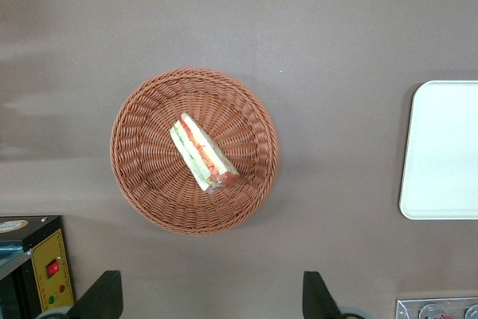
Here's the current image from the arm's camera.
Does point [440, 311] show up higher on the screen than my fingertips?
no
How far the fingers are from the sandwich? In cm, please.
34.1 centimeters
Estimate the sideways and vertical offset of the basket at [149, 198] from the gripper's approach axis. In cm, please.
left 15.2 centimeters, down 5.6 centimeters
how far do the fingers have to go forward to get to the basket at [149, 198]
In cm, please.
41.5 centimeters
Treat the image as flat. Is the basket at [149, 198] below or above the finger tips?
above
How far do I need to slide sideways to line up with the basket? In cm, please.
left 15.2 centimeters
